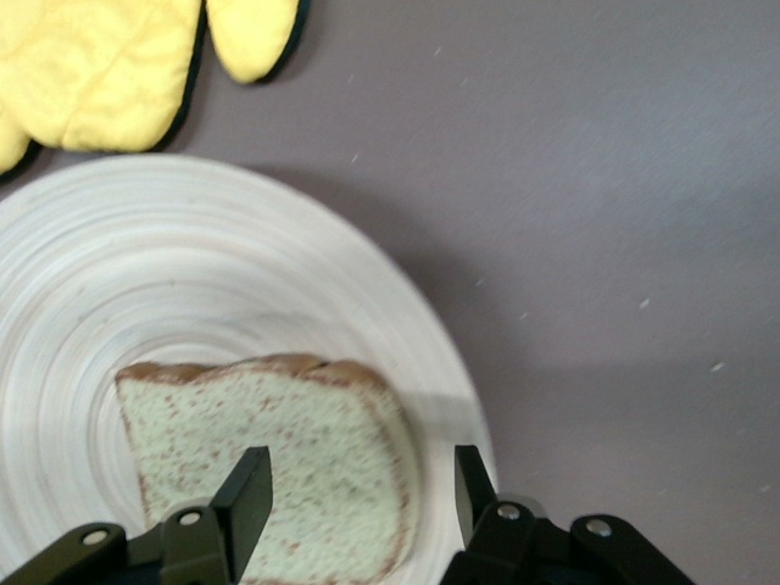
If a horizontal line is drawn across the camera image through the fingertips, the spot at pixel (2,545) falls below it.
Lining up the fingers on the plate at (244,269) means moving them 0.054m to the left and 0.065m up.
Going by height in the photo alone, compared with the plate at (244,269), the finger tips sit lower.
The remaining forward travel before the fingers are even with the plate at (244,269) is 0.051m.
